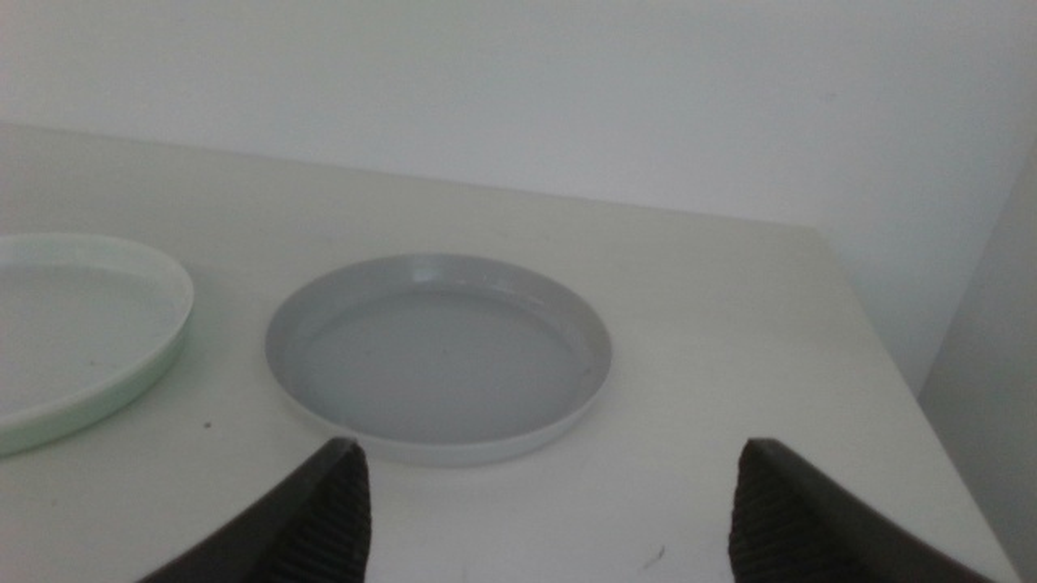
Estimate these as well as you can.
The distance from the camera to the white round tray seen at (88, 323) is 40.6 centimeters.
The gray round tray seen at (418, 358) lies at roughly 40.8 centimeters from the camera.
